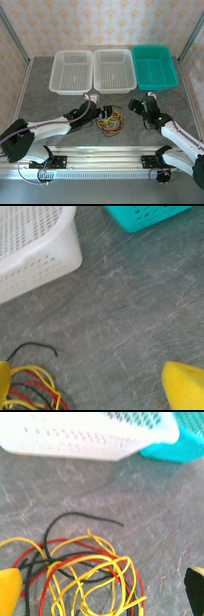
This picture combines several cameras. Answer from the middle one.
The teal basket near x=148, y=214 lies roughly 197 mm from the fingertips.
